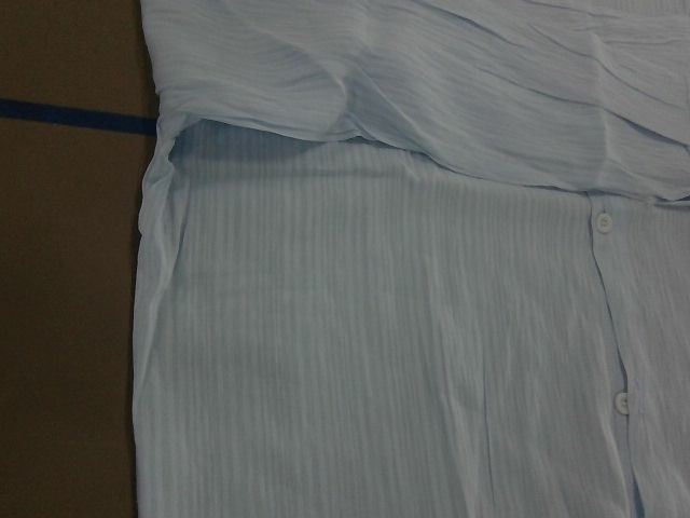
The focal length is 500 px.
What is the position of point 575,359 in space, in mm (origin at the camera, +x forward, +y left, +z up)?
(284, -130, -56)

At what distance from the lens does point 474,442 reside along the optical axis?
255mm

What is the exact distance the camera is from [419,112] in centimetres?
30.0

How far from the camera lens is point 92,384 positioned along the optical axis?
8.65 inches

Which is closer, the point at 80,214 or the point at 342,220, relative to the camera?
the point at 80,214

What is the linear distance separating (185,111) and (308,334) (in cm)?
12.3

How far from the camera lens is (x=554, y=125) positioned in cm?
32.5

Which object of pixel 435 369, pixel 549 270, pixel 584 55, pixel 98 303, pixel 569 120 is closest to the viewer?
pixel 98 303

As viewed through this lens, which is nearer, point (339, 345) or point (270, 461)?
point (270, 461)

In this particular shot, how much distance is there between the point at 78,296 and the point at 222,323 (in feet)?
0.214

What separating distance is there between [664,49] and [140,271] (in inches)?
15.73

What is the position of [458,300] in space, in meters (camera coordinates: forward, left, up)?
(0.275, -0.062, -0.021)

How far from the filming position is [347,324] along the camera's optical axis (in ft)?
0.838

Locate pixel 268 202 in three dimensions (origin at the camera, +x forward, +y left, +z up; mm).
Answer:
(261, 40, 31)

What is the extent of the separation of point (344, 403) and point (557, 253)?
0.159m

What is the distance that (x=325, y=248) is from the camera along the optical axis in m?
0.263

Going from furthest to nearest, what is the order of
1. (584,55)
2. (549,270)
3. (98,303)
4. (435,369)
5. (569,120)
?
(584,55)
(569,120)
(549,270)
(435,369)
(98,303)

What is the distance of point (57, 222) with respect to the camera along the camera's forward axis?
0.763 feet

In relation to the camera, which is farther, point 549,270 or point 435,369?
point 549,270

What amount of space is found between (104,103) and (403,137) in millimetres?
161

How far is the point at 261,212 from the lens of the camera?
258 mm

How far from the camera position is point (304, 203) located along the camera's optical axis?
10.44 inches

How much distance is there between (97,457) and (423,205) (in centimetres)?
20.2
